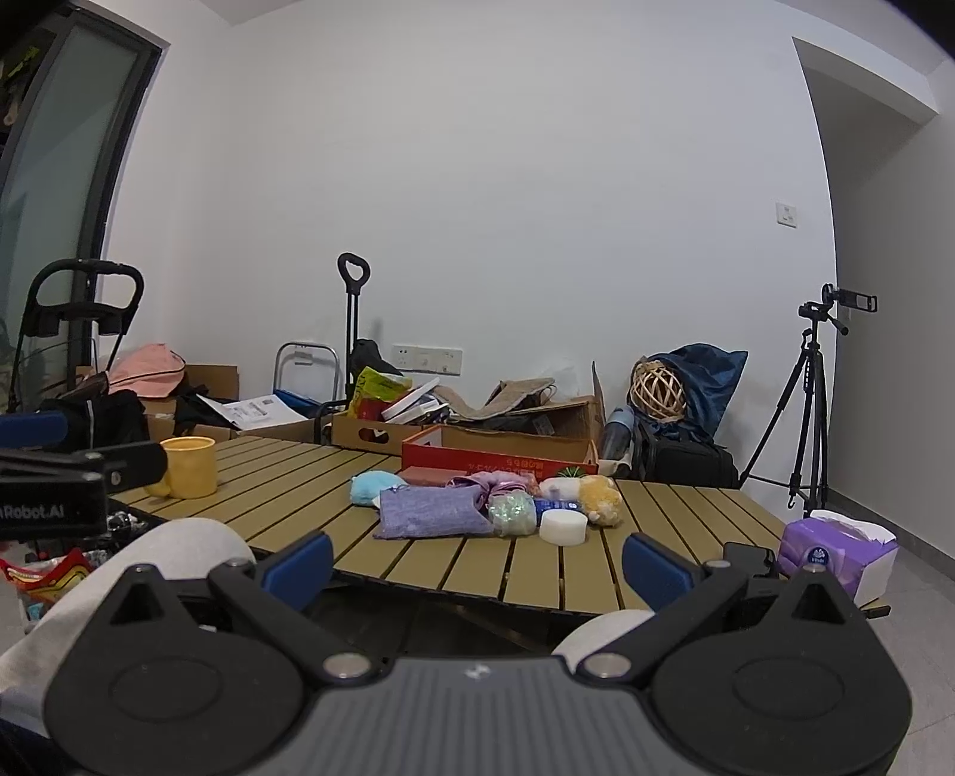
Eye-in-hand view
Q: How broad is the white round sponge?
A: About 5.8 cm
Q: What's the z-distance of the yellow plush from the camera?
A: About 60.1 cm
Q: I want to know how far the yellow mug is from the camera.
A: About 55.4 cm
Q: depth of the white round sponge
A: About 53.5 cm
